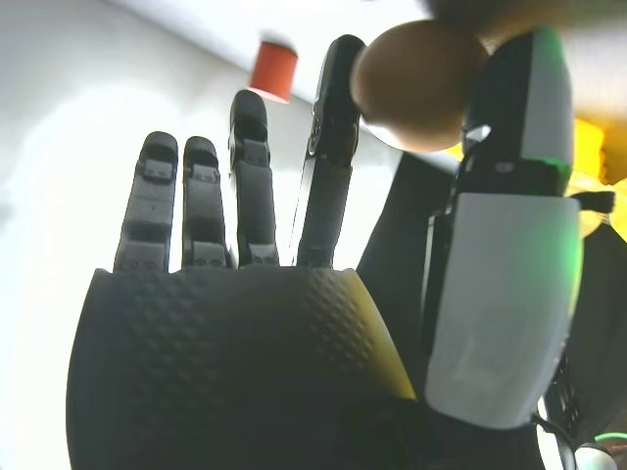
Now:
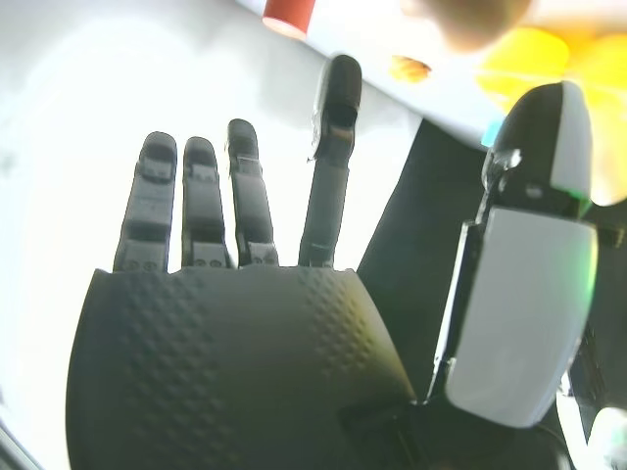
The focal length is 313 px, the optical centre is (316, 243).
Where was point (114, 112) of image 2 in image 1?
[107, 164]
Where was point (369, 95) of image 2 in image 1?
hidden
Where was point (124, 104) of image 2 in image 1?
[117, 156]
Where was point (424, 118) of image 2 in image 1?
[405, 152]
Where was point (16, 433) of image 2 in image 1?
out of view
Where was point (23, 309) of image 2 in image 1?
[16, 355]
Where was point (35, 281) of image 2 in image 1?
[29, 327]
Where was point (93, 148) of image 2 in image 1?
[87, 199]
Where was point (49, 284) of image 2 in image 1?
[42, 329]
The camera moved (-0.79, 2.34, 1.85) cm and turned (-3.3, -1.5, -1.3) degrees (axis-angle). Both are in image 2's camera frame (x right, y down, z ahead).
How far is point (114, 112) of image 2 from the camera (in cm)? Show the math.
Same point in image 1: (107, 164)
Lens distortion: too large to triangulate
Depth ≈ 28.6 cm
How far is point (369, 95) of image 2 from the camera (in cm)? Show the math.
Same point in image 1: hidden, so can't triangulate
Depth ≈ 50.6 cm
